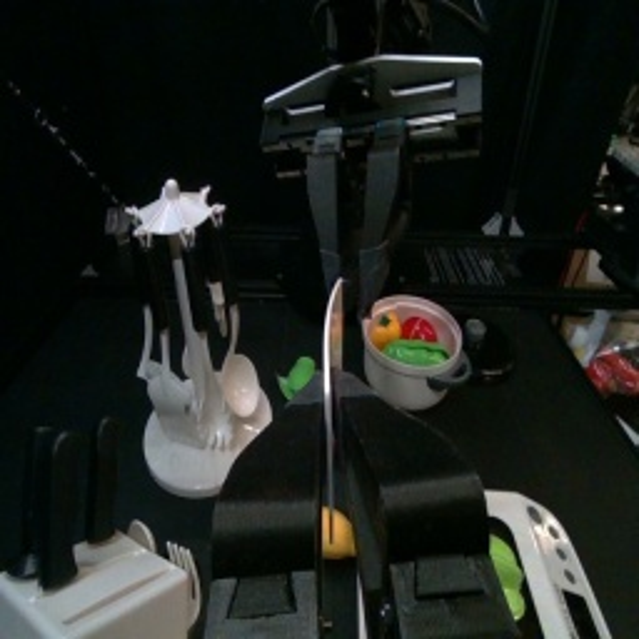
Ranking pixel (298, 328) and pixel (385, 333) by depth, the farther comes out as pixel (298, 328).
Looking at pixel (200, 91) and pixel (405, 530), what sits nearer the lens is pixel (405, 530).
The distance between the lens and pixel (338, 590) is 301 millimeters.
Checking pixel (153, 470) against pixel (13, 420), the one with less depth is pixel (153, 470).
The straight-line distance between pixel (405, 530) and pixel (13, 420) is 500 millimeters.
